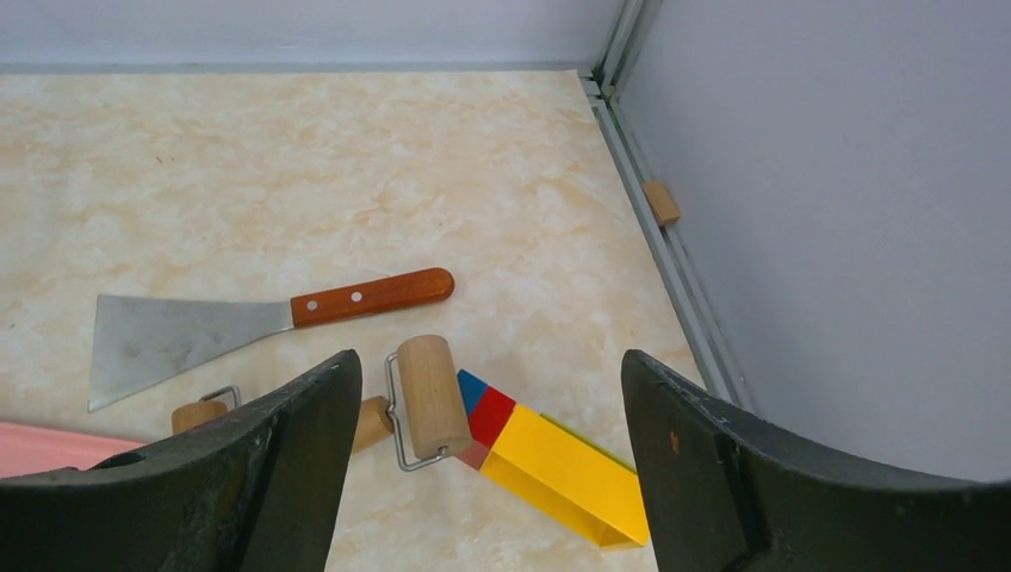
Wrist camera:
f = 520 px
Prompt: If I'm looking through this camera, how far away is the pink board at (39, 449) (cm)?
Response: 29.9 cm

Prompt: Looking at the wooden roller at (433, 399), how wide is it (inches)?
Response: 1.1 in

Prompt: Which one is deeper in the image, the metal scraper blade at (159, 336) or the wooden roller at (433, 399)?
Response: the metal scraper blade

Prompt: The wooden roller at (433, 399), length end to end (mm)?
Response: 62 mm

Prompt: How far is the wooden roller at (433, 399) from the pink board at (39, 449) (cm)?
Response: 24.3 cm

